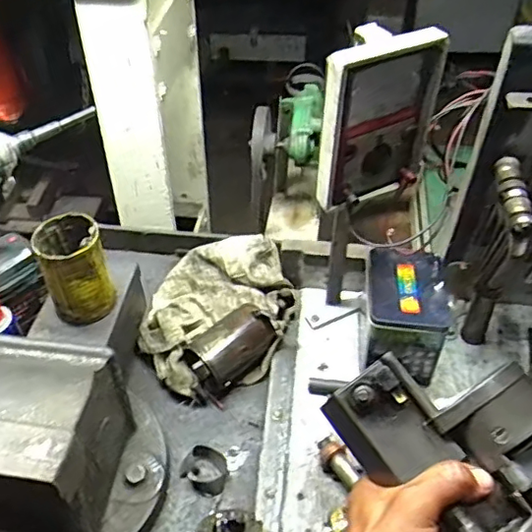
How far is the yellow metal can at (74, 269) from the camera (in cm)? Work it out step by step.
Endpoints: (58, 215), (93, 322)
Actual span ≈ 13.4 cm
Span in the image = √((93 − 58)² + (322 − 215)²) = 113 px
Focal length ≈ 580 px
Depth = focal length × actual span / span in the image = 580 × 13.4 / 113 = 68.8 cm
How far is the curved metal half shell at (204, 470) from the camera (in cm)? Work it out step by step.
Endpoints: (204, 444), (204, 495)
Actual span ≈ 6.3 cm
Span in the image = 495 − 444 = 51 px
Depth = focal length × actual span / span in the image = 580 × 6.3 / 51 = 71.6 cm
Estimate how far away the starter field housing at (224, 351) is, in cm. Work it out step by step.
Endpoints: (196, 377), (269, 319)
Actual span ≈ 13.0 cm
Span in the image = √((269 − 196)² + (377 − 319)²) = 93 px
Depth = focal length × actual span / span in the image = 580 × 13.0 / 93 = 81.1 cm
